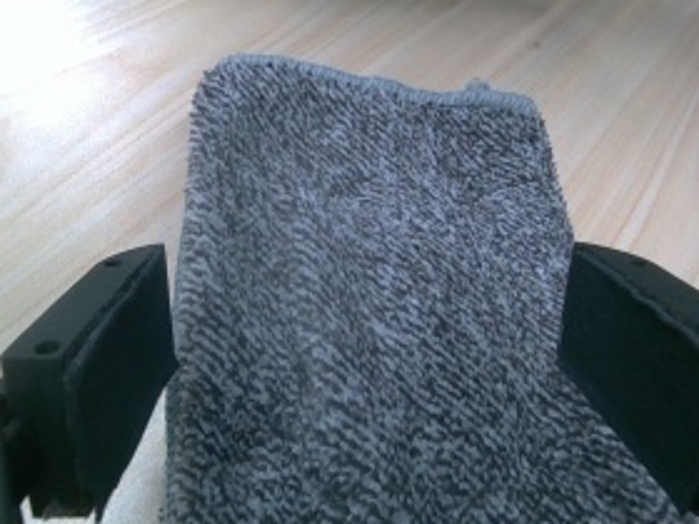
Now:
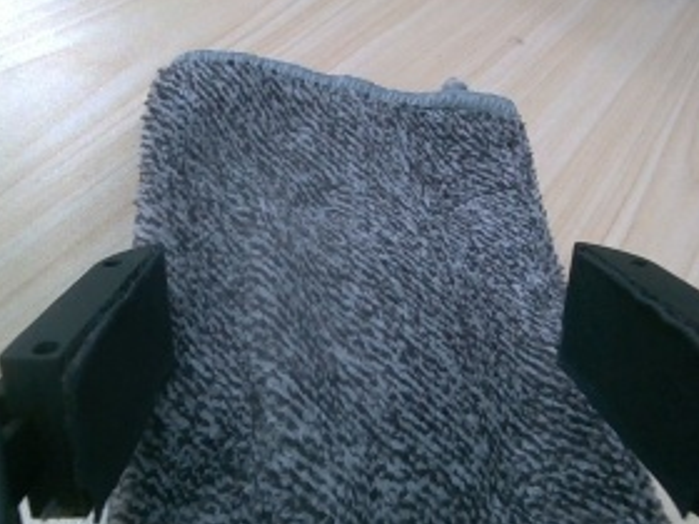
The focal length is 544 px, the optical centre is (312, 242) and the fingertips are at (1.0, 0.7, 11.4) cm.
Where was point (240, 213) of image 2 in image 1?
[282, 201]
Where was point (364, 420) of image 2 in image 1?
[402, 386]
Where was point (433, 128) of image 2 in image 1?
[458, 125]
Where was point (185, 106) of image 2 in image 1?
[230, 103]
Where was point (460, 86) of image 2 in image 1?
[483, 85]
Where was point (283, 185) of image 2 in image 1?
[319, 177]
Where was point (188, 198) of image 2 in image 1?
[234, 187]
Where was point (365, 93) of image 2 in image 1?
[394, 93]
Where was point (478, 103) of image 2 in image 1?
[500, 101]
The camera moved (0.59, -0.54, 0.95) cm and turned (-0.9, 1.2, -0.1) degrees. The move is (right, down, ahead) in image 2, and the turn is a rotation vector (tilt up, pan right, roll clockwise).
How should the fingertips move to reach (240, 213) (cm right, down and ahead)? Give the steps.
In image 1: (282, 201)
Lens distortion: small
Without the rotation = (282, 201) rotated by (0.9, -1.2, 0.1) degrees = (271, 192)
Disparity in x = 271 - 240 = 31 px
Pixels from centre = 271 - 312 = -41 px
Depth = (focal length * move right - pixels from centre * move ahead) / disparity = (544 * 0.59 - (-41) * 0.95) / 31 = (320.96 - (-38.95)) / 31 = 359.91 / 31 = 11.6 cm
Right of the camera = (x - centre x) * depth / focal length = (240 - 312) * 11.6 / 544 = -1.5 cm
Down from the camera = (y - centre y) * depth / focal length = (213 - 242) * 11.6 / 544 = -0.6 cm
Offset = (right, down, depth) - fingertips = (-1.5, -0.6, 11.6) - (1.0, 0.7, 11.4) = (-2.5, -1.3, 0.2) cm
Between the fingers? maybe
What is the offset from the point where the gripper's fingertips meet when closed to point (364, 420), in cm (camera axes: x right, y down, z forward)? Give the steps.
In image 1: (402, 386)
Lens distortion: small
Without the rotation = (402, 386) rotated by (0.9, -1.2, 0.1) degrees = (390, 377)
Disparity in y = 377 - 420 = -43 px
Pixels from centre = 377 - 242 = 135 px
Depth = (focal length * move down - pixels from centre * move ahead) / disparity = (544 * (-0.54) - 135 * 0.95) / (-43) = (-293.76 - 128.25) / (-43) = -422.01 / (-43) = 9.8 cm
Right of the camera = (x - centre x) * depth / focal length = (364 - 312) * 9.8 / 544 = 0.9 cm
Down from the camera = (y - centre y) * depth / focal length = (420 - 242) * 9.8 / 544 = 3.2 cm
Offset = (right, down, depth) - fingertips = (0.9, 3.2, 9.8) - (1.0, 0.7, 11.4) = (-0.1, 2.5, -1.6) cm
Between the fingers? no
